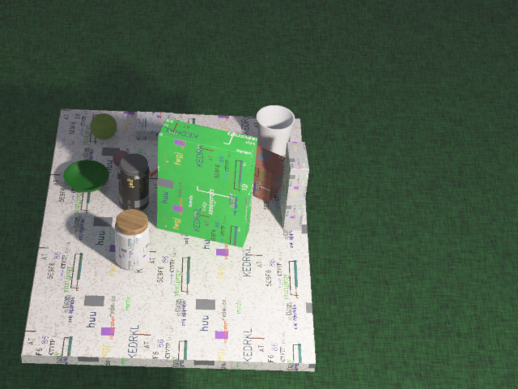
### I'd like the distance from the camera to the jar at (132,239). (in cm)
249 centimeters.

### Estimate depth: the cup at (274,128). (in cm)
Close to 287 centimeters.

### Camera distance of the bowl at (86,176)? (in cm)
275 centimeters or so.

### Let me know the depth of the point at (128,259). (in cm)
Its depth is about 253 centimeters.

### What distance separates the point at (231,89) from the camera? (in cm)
I'd estimate 437 centimeters.

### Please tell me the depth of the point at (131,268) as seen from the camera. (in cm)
Around 255 centimeters.

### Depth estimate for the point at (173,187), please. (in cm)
Roughly 255 centimeters.

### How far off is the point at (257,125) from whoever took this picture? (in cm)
281 centimeters or so.

